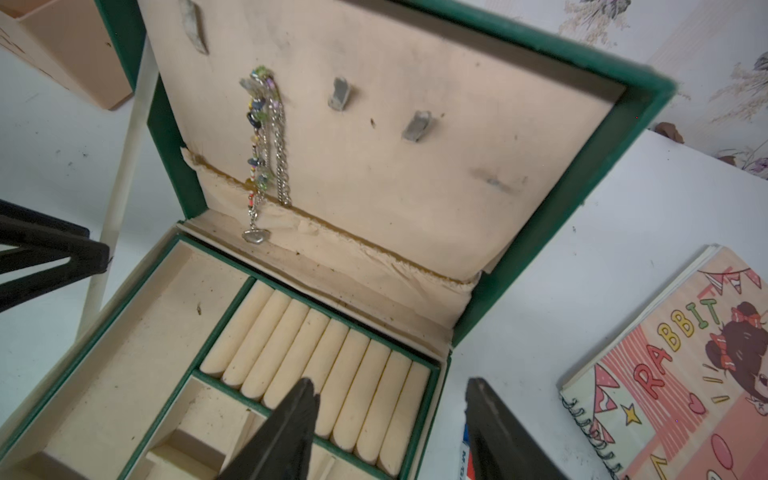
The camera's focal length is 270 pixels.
<question>Along the gripper's pointing direction, how far is the fingertip plane from the pink notebook at (674, 375), in centimetres?</question>
<answer>11.1 centimeters</answer>
<question>Say how far the tool tip is from the gathered pocket at (374, 250). (in centimetres)</question>
<answer>9.7 centimeters</answer>
<question>Is the pink notebook at (674, 375) sitting left or right of the fingertips?</question>
<answer>Right</answer>
